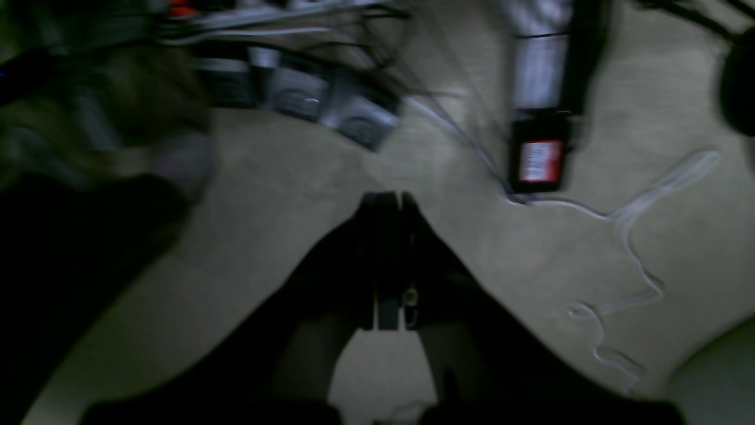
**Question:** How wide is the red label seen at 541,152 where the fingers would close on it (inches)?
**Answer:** ~2.5 in

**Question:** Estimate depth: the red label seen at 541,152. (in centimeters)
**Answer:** ~53.8 cm

